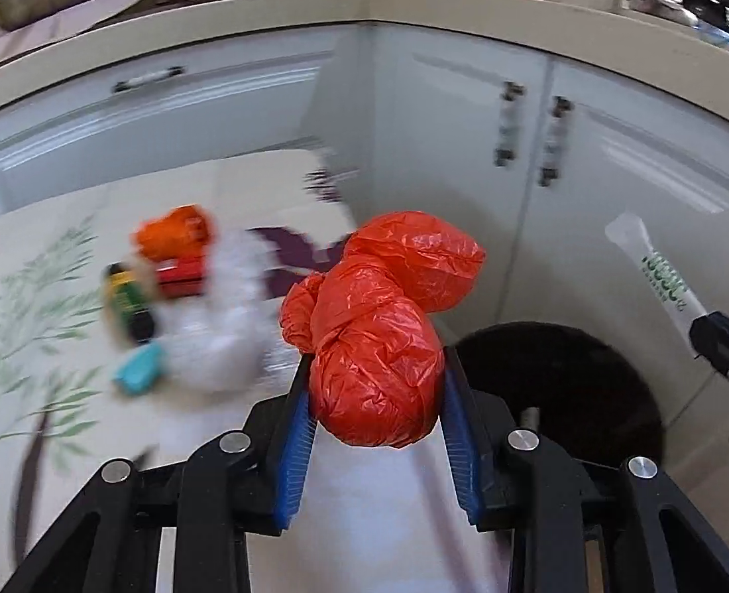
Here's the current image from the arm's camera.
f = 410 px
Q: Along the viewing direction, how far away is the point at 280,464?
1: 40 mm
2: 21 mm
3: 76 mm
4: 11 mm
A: 3
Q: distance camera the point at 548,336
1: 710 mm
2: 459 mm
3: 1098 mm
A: 2
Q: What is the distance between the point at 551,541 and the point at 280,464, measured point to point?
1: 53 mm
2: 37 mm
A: 1
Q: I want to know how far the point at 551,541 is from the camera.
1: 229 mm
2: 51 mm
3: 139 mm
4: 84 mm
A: 2
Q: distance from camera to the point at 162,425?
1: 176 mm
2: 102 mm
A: 1
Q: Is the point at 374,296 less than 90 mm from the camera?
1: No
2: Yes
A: 1
